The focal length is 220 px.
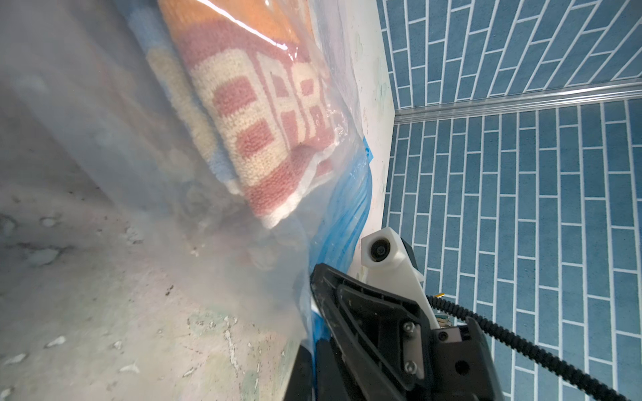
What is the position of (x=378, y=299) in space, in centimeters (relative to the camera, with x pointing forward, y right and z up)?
(14.9, 4.3, -5.3)

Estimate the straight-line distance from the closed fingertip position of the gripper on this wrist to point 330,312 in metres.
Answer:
0.036

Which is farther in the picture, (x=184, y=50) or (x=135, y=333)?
(x=135, y=333)

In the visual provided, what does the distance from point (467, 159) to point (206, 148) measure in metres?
0.804

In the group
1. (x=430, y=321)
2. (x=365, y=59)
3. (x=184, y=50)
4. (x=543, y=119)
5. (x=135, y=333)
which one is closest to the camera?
(x=184, y=50)

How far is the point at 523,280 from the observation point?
0.573 meters

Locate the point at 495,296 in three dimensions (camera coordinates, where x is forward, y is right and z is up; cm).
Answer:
(59.4, 48.2, -20.3)

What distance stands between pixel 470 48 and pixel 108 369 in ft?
2.570

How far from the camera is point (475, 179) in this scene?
0.674 meters

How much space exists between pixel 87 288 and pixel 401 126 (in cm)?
89.6

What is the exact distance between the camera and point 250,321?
184mm

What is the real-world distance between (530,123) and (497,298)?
471 millimetres

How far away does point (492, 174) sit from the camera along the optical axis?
65.6 centimetres

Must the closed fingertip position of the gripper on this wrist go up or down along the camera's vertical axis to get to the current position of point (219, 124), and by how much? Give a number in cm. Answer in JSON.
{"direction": "up", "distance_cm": 8.6}

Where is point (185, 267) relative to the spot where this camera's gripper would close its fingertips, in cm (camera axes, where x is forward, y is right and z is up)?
(3.5, -7.4, 2.2)

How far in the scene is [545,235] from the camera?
57.1 cm

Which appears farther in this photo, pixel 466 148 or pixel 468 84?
pixel 466 148

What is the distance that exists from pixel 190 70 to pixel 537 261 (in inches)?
31.43

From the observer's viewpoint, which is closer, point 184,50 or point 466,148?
point 184,50

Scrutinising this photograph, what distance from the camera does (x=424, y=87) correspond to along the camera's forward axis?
0.685 meters

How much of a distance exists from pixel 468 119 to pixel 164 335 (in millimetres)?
898

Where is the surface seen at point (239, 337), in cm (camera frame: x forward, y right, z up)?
(17.5, -5.8, -8.9)

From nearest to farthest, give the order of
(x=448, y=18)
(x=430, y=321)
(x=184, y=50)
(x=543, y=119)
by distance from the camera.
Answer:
(x=184, y=50)
(x=430, y=321)
(x=448, y=18)
(x=543, y=119)

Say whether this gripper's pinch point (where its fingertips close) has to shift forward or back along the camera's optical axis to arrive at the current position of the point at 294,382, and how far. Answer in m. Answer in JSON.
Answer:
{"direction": "back", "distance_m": 0.025}

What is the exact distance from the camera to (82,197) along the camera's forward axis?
89 mm

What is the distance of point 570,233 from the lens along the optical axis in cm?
55.0

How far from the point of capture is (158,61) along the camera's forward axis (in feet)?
0.280
